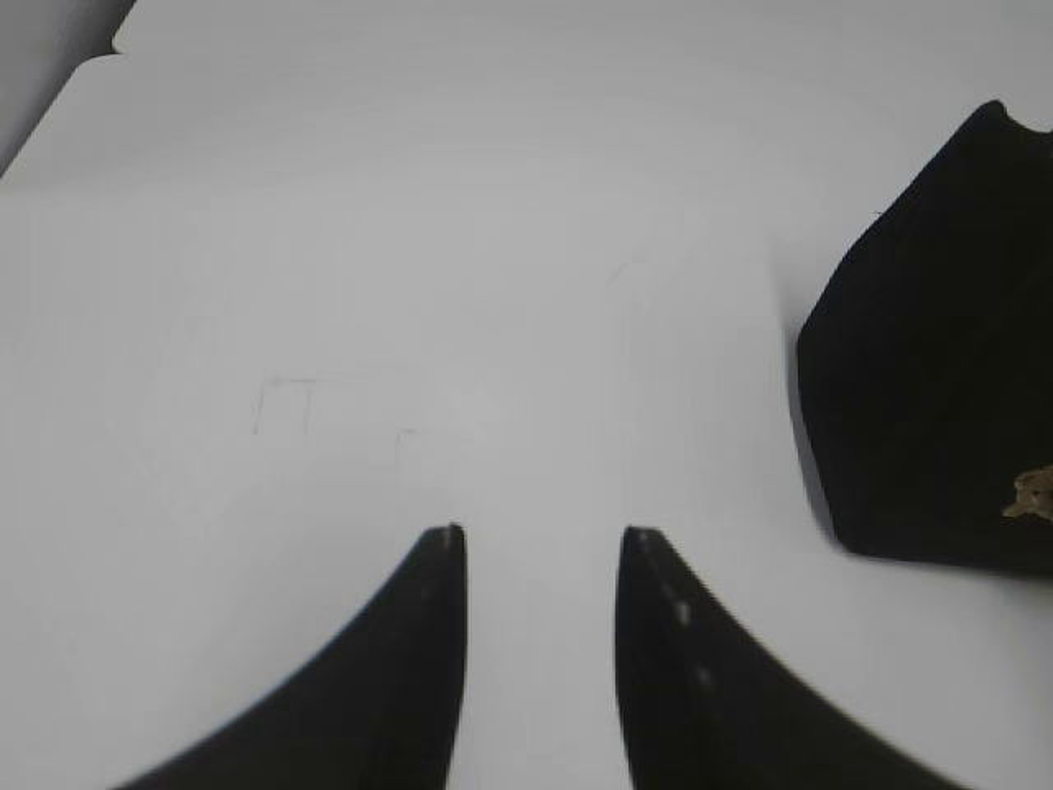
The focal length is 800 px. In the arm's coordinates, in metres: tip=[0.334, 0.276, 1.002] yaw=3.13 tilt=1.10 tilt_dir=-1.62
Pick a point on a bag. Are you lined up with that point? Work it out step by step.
Bag: at (938, 362)
Spot straight below the gripper: below the image
Offset right in the image ≈ 0.187 m
Offset up in the image ≈ 0.187 m
Image right, in the arm's axes = (cos(yaw), sin(yaw)) = (cos(3.13), sin(3.13)) = (-1.000, 0.012)
Image up, in the arm's axes = (-sin(yaw), cos(yaw)) = (-0.012, -1.000)
Move = offset right * image right + offset up * image up = 0.187 * (-1.000, 0.012) + 0.187 * (-0.012, -1.000) = (-0.189, -0.185) m
New position = tip + move = (0.334, 0.276) + (-0.189, -0.185) = (0.145, 0.091) m
Length of the move = sqrt((-0.189)^2 + (-0.185)^2) = 0.264 m
Lined up (within 0.02 m)? 0.264 >= 0.02, so no
